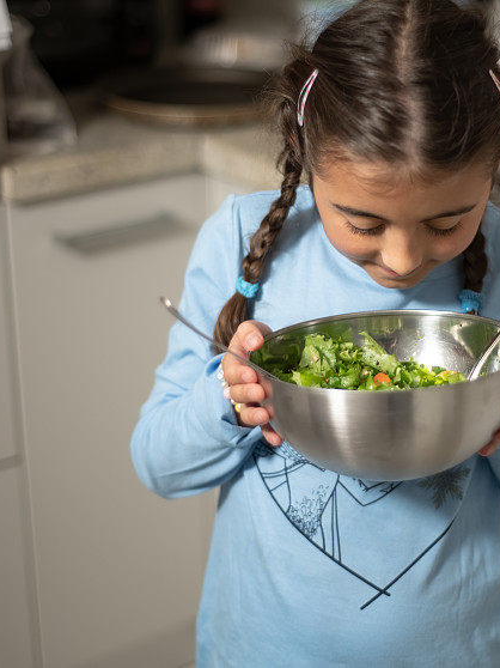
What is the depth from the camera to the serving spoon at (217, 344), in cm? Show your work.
Opposite edges: (160, 298), (268, 377)
Real size parallel to the image plane ≈ 9.4 cm
Size in pixels = √((268 - 160)² + (377 - 298)²) = 134 px
Focal length ≈ 1100 px
Distance from the camera = focal length · real size / size in pixels = 1100 · 9.4 / 134 = 77.2 cm
